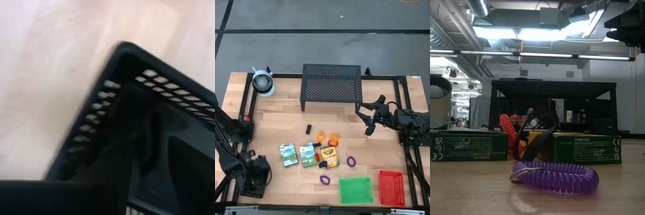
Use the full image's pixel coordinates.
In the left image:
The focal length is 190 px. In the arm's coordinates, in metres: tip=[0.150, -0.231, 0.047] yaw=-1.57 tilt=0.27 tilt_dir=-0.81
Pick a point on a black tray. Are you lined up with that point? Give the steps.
Black tray: pixel (188, 113)
Spot straight below the gripper: (135, 128)
Gap right in the picture ≈ 0.041 m
Gap up in the picture ≈ 0.009 m
Picture right, in the arm's axes = (cos(yaw), sin(yaw)) = (cos(-1.57), sin(-1.57)) = (0.001, -1.000)
Picture up, in the arm's axes = (-sin(yaw), cos(yaw)) = (1.000, 0.001)
Move = gap right · picture right + gap up · picture up = 0.041 · (0.001, -1.000) + 0.009 · (1.000, 0.001) = (0.009, -0.041) m
New position = tip + move = (0.150, -0.231) + (0.009, -0.041) = (0.159, -0.272) m
Length of the move = √(0.009² + (-0.041)²) = 0.042 m
Lined up (within 0.02 m)? 0.042 ≥ 0.02, so no
